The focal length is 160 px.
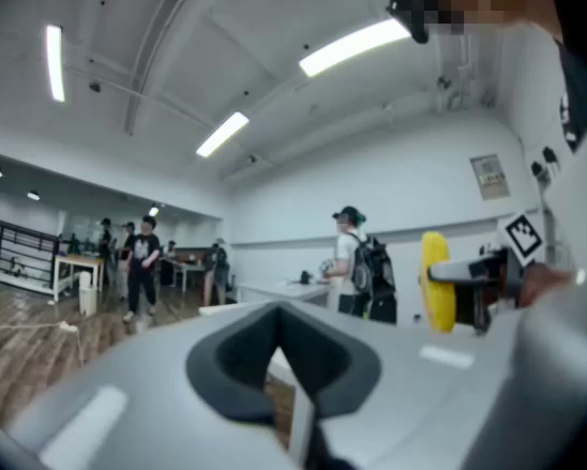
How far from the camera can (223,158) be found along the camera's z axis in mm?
3335

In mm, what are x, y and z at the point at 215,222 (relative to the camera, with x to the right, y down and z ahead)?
(-2382, -377, 4603)

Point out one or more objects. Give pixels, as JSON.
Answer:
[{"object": "corn cob", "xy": [440, 307]}]

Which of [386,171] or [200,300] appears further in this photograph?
[200,300]

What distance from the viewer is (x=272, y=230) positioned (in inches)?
123.19

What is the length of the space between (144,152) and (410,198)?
479.6 centimetres

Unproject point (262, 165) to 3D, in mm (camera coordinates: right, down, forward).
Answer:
(-650, -1519, 3270)

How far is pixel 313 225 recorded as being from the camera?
8.611 feet

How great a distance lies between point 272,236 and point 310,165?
4.969 feet

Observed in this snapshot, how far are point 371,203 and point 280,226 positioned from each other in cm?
163.0

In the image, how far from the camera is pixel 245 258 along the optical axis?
364.5cm

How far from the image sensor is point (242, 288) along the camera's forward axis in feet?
6.891

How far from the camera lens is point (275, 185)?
10.643 ft

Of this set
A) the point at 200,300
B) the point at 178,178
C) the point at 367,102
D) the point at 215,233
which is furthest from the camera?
the point at 215,233

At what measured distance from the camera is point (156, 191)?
260.2 centimetres

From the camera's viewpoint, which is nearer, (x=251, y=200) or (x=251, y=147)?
(x=251, y=147)

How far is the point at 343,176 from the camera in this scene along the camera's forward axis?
2411 mm

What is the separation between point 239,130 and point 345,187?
2.117 m
